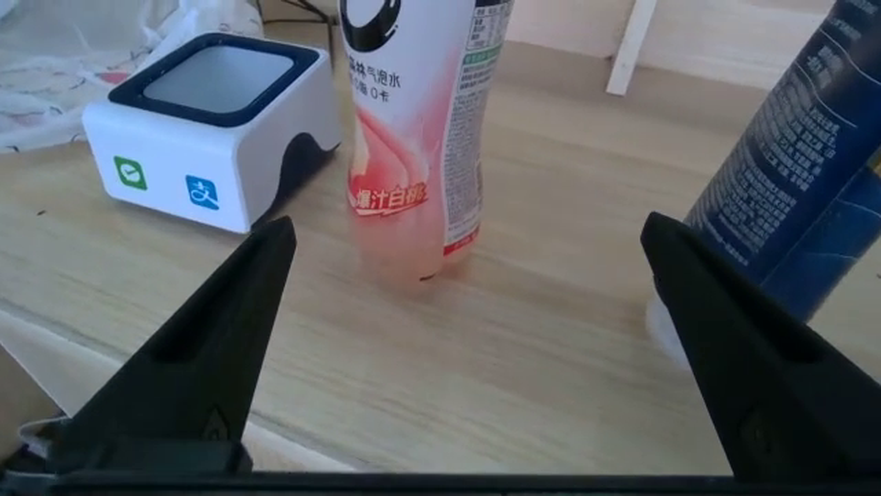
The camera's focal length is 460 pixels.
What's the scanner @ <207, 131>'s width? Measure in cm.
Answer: 14.0 centimeters
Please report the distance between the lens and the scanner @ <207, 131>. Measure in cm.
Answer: 21.8 centimeters
